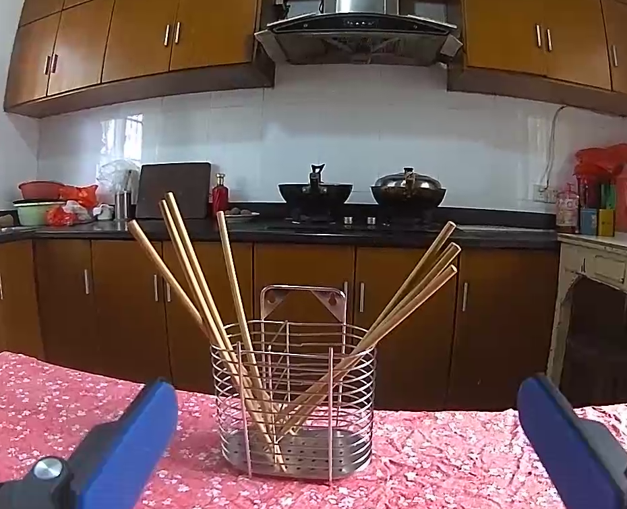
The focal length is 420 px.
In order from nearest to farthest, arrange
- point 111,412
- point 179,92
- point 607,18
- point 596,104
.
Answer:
point 111,412, point 607,18, point 596,104, point 179,92

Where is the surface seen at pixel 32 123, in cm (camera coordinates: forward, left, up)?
(210.0, 180.7, 83.3)

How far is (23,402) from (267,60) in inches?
69.53

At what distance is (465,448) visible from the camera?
377 millimetres

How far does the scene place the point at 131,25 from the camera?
65.22 inches

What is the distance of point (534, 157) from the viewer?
5.998 ft

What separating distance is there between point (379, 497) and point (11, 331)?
5.969 ft

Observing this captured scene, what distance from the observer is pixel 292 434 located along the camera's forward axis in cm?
40.2

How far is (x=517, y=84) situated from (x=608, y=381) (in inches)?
52.52

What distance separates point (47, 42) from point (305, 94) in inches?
59.57

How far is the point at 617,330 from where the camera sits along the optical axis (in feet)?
3.897

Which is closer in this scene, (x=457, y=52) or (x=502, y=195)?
(x=457, y=52)

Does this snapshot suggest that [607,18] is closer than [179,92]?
Yes

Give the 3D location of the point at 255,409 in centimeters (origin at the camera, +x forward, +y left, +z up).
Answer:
(34.4, 5.3, -13.5)

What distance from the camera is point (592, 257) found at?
3.439ft

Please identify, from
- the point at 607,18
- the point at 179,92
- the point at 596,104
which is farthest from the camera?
the point at 179,92

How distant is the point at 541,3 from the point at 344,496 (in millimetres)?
1993

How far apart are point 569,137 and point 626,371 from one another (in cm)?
135.3

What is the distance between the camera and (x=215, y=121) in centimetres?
202.9

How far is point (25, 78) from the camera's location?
1768 mm

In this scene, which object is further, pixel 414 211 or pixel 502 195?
pixel 502 195

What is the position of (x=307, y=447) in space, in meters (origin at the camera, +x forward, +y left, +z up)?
(0.378, 0.008, -0.190)

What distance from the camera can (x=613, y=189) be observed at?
5.047 feet
